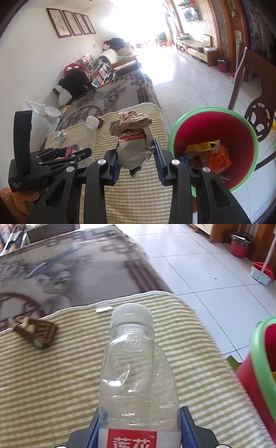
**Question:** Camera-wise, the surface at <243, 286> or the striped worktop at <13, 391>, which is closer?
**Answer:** The striped worktop at <13, 391>

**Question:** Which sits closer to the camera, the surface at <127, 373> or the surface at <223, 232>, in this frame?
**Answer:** The surface at <127, 373>

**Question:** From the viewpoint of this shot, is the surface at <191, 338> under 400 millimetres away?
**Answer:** Yes

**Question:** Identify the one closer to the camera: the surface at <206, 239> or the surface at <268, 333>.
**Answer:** The surface at <268, 333>

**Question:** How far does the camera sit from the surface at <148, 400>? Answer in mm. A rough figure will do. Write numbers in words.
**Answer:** One hundred two millimetres

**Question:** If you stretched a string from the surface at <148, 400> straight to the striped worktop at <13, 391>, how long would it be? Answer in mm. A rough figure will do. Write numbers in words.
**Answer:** Two hundred fifty millimetres

